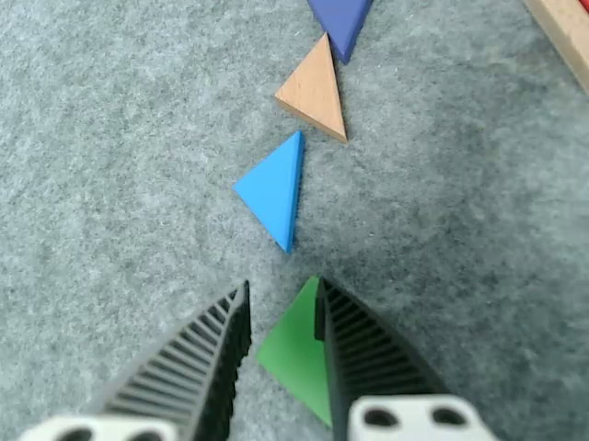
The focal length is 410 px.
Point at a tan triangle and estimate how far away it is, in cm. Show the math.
Location: (309, 96)
Edges: (276, 98), (337, 87)
Size in the image = √((337 - 276)² + (98 - 87)²) = 62 px
True size ≈ 2.5 cm
Depth = focal length × true size / size in the image = 410 × 2.5 / 62 = 16.5 cm
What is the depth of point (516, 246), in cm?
13.5
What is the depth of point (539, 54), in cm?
14.7
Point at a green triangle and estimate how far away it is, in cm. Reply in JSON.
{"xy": [291, 354], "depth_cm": 14.0}
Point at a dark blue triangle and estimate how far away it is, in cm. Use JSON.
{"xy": [340, 17], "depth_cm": 17.0}
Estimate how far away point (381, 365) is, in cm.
9.0
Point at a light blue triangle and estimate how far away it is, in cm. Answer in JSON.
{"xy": [269, 188], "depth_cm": 16.2}
